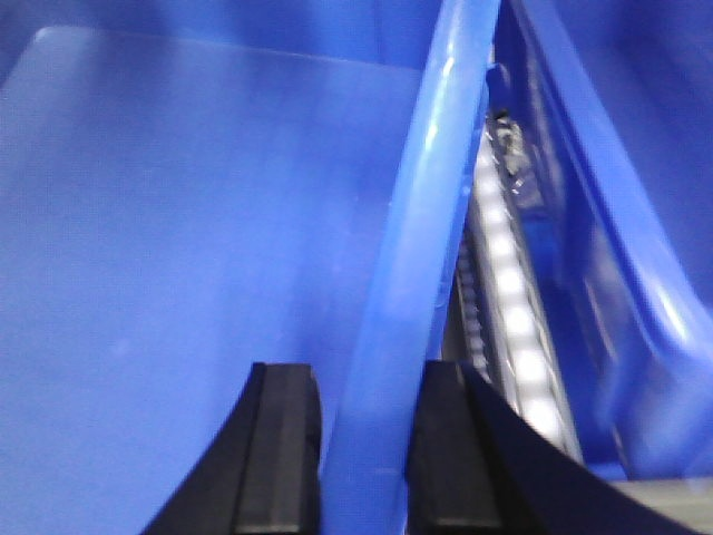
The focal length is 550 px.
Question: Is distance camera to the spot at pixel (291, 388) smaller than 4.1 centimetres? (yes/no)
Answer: No.

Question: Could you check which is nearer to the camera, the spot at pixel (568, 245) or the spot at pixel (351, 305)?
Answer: spot at pixel (351, 305)

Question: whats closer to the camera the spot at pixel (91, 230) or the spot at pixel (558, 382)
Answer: spot at pixel (91, 230)

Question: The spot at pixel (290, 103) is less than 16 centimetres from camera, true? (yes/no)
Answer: No.

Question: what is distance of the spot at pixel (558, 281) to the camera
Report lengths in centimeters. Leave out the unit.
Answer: 41.6

